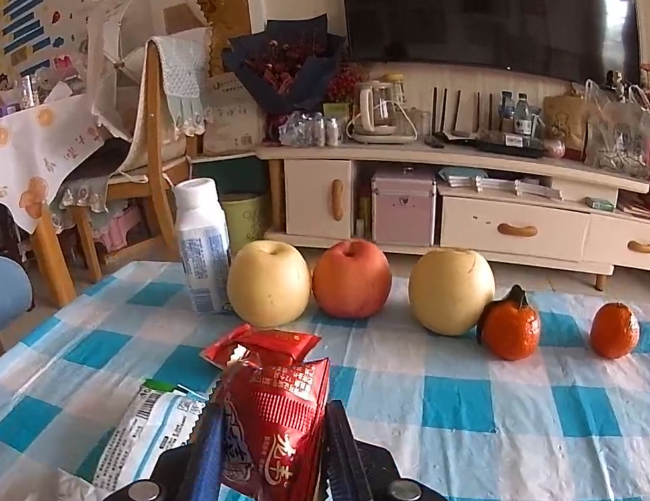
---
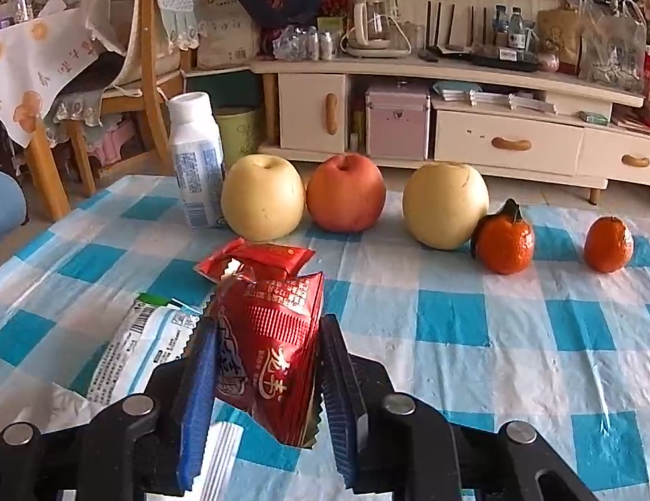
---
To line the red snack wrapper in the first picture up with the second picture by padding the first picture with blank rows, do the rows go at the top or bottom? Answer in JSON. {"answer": "bottom"}
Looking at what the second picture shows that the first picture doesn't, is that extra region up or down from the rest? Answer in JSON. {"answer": "down"}
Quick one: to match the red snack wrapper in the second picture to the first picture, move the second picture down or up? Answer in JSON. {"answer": "down"}
